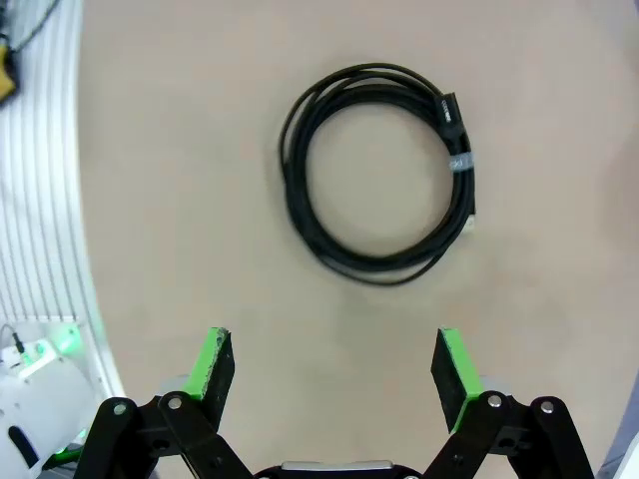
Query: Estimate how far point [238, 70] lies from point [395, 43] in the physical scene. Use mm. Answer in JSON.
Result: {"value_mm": 124}
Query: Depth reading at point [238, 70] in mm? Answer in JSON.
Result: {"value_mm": 251}
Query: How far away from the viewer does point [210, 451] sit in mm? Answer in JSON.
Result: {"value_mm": 72}
